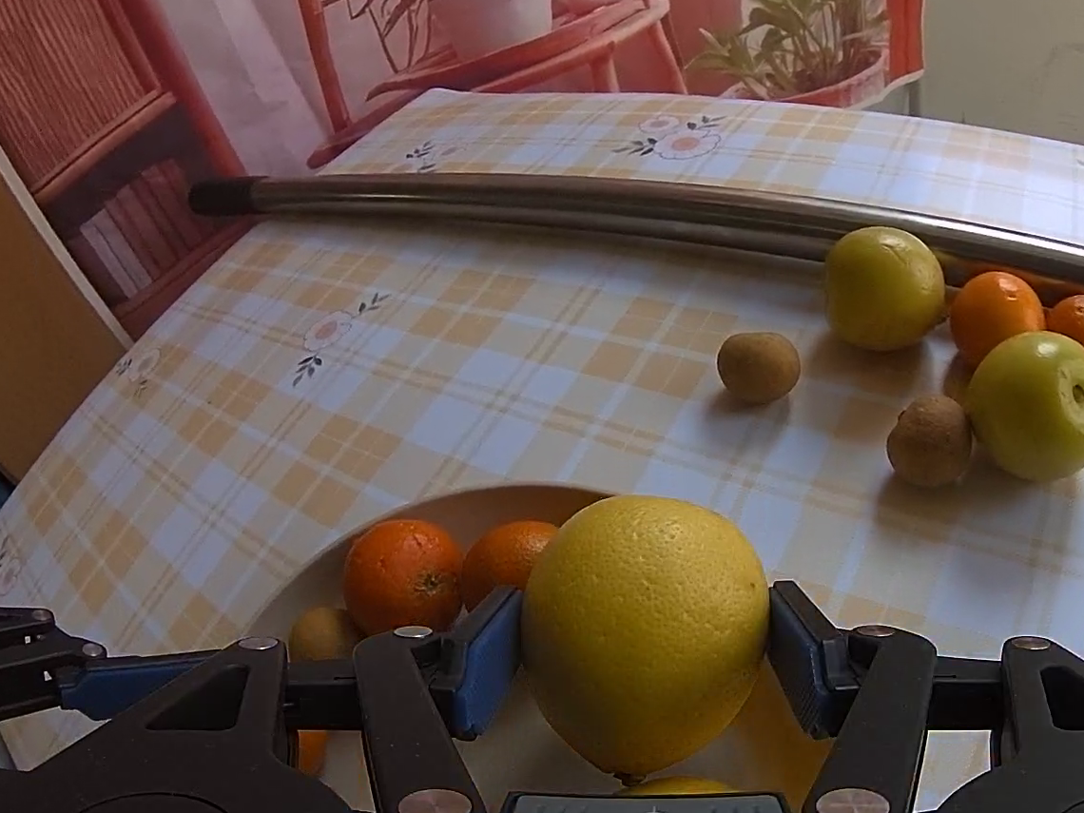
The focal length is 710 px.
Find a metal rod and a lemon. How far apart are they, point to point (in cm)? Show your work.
Metal rod: pixel (584, 211), depth ≈ 34.1 cm
Lemon: pixel (646, 634), depth ≈ 11.3 cm
Gap across the image ≈ 14.6 cm
Depth gap = 34.1 - 11.3 = 22.8 cm
Straight-line distance = √(gap across the image² + depth gap²) = √(14.6² + 22.8²) = 27.1 cm
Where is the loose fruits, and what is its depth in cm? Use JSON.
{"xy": [1037, 406], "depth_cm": 18.6}
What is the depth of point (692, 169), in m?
0.382
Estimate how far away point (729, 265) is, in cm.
31.5
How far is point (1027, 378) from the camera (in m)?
0.188
